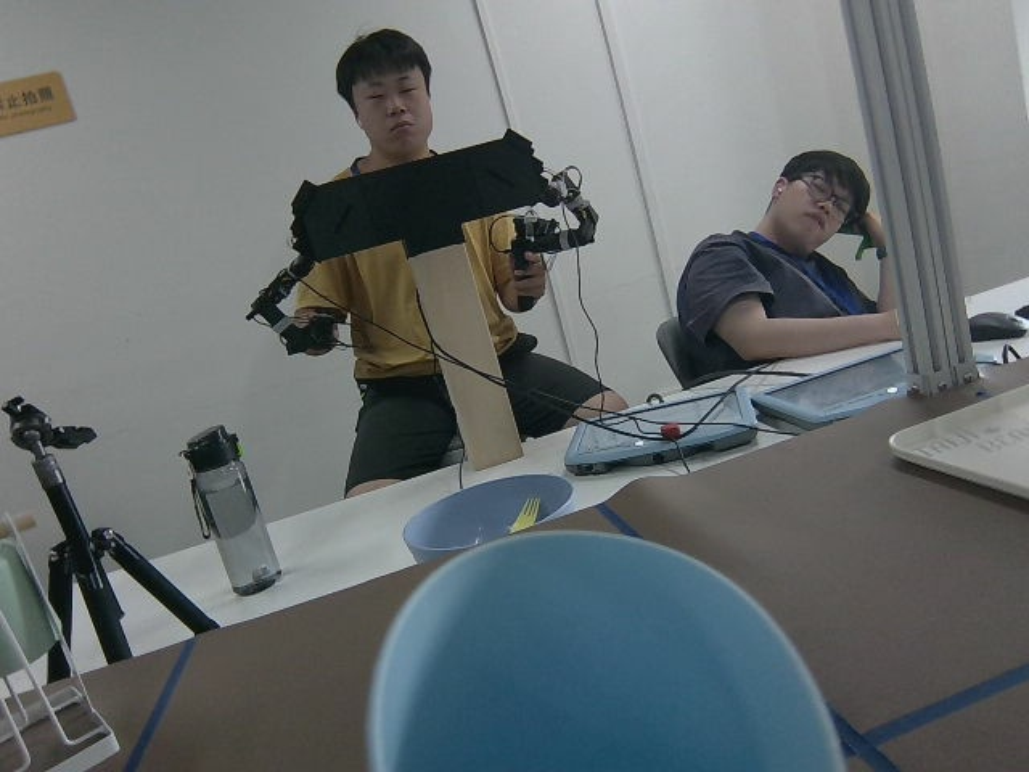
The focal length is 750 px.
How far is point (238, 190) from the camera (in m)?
2.36
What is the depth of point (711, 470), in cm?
74.8
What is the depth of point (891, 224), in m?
0.75
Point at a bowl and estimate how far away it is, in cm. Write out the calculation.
Pixel: (473, 515)
Edges: (406, 539), (570, 482)
Apparent size = √((570 - 406)² + (539 - 482)²) = 174 px
Real size ≈ 19.4 cm
Distance from the camera = focal length · real size / apparent size = 750 · 19.4 / 174 = 83.6 cm
